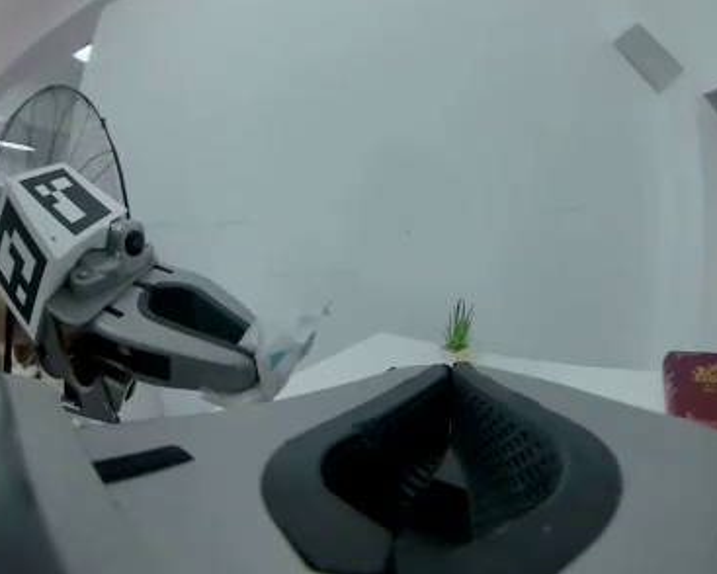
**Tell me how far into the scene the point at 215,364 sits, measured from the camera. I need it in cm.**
roughly 18.5 cm

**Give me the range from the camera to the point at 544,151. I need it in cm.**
roughly 71.2 cm

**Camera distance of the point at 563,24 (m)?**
roughly 0.571 m

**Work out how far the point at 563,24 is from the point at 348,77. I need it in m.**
roughly 0.790 m

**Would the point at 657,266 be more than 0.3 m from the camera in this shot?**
yep

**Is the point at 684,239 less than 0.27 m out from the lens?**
nope

